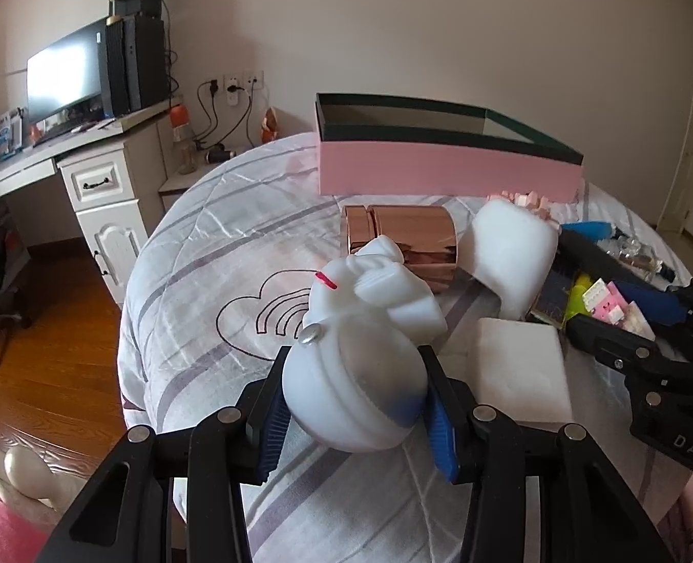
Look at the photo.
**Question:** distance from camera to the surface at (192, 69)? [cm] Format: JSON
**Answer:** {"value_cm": 98.5}

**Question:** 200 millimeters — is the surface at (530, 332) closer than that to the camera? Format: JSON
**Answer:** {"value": true}

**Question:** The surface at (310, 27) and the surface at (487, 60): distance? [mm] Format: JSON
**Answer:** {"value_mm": 824}

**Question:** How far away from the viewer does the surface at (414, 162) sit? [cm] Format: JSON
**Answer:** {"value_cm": 24.1}

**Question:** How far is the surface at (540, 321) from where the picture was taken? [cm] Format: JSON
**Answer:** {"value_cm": 13.0}

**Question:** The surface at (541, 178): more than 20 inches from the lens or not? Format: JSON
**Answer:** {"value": false}

